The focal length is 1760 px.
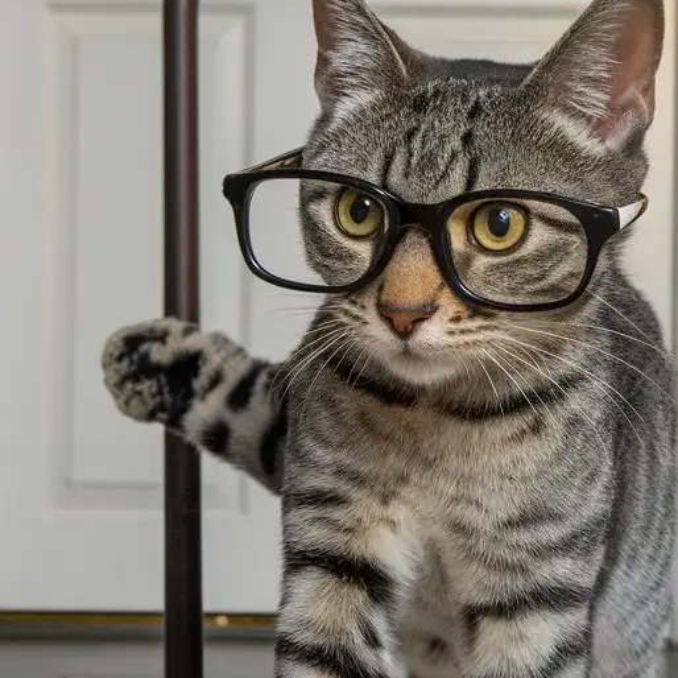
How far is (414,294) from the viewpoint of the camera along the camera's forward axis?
3.57ft

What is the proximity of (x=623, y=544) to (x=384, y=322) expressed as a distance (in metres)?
0.41

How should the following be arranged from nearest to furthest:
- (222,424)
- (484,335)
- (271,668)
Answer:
(484,335) → (222,424) → (271,668)

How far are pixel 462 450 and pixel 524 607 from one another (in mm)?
118

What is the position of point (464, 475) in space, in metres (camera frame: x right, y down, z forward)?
(0.09, 0.09, 1.20)

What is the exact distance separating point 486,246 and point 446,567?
0.24 m

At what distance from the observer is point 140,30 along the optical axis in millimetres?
3031

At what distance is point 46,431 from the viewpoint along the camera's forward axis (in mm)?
3008

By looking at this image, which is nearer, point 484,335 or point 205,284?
point 484,335

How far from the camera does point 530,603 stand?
1203 mm

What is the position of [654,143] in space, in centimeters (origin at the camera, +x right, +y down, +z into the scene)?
(53, -33, 296)

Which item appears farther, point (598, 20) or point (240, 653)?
point (240, 653)

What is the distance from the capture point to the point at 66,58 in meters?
3.05

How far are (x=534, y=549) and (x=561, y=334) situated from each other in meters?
0.15

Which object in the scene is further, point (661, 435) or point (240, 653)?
point (240, 653)

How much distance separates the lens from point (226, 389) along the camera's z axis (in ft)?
4.42

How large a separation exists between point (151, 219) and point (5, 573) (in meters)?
0.65

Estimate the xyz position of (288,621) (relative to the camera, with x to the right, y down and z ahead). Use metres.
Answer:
(-0.04, 0.20, 1.22)

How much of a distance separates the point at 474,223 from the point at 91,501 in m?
1.98

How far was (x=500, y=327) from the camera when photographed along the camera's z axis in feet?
3.71

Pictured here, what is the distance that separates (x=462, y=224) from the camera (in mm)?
1113

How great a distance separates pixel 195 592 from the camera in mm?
1328

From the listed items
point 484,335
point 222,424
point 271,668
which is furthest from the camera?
point 271,668
